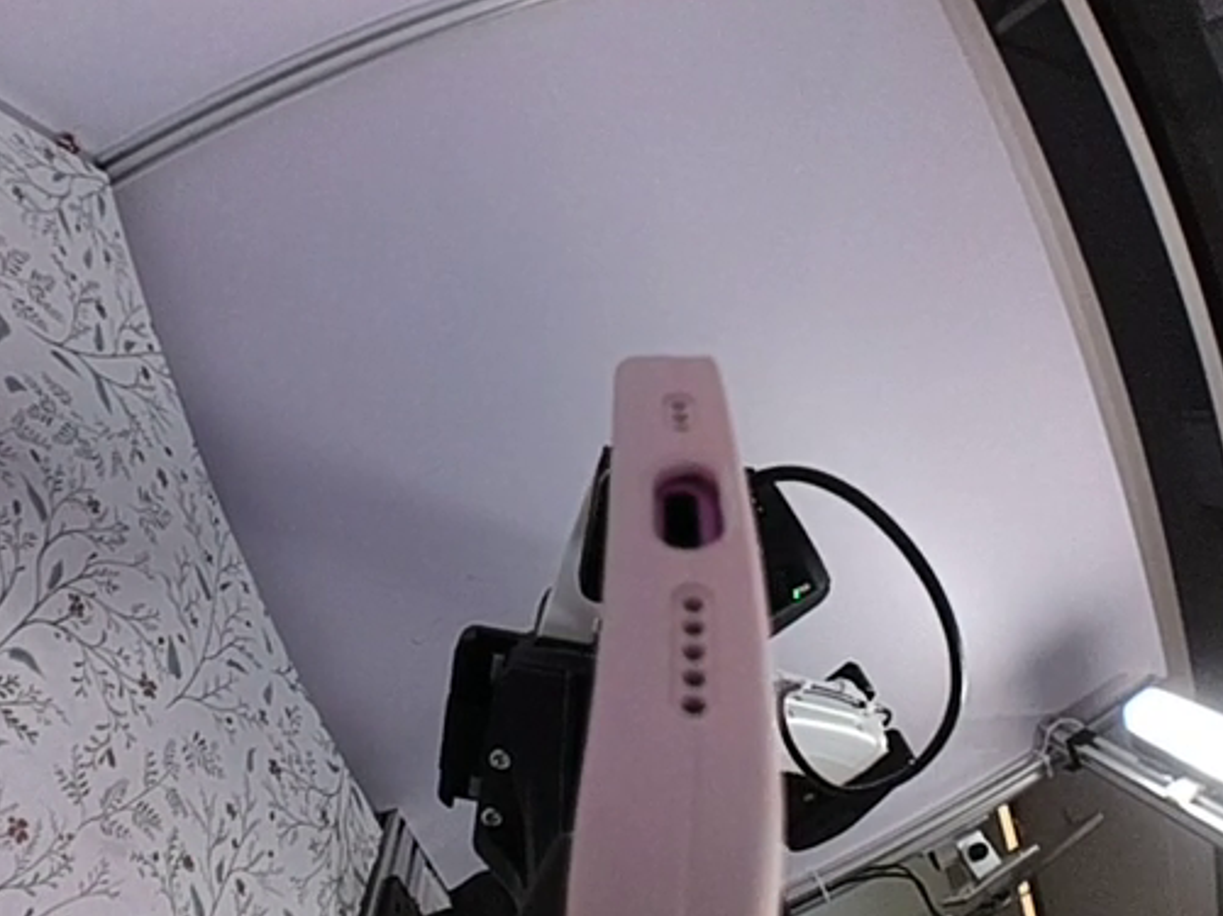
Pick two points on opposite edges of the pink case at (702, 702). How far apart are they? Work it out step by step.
Real size ≈ 1.4 cm
Endpoints: (595, 699), (770, 704)
Size in pixels = √((770 − 595)² + (704 − 699)²) = 175 px
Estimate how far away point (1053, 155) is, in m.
2.395
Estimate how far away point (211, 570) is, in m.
0.622
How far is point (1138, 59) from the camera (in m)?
1.953
